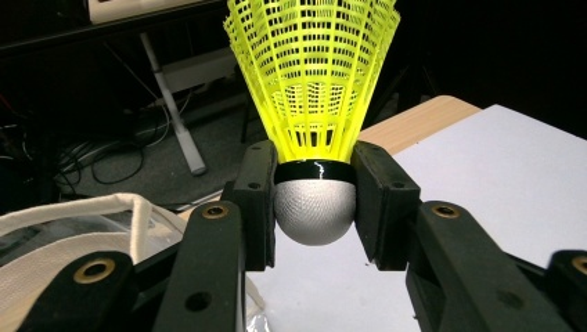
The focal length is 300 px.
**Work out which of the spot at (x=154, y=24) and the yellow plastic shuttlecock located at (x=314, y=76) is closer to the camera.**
the yellow plastic shuttlecock located at (x=314, y=76)

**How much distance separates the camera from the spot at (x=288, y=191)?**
roughly 3.7in

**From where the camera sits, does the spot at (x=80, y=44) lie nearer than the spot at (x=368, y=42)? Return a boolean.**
false

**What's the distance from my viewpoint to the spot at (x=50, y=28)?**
roughly 46.7in

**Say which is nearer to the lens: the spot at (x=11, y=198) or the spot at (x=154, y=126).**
the spot at (x=11, y=198)

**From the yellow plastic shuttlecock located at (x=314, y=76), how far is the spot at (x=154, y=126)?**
roughly 73.1in

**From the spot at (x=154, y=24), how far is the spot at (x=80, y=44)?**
roughly 7.5in

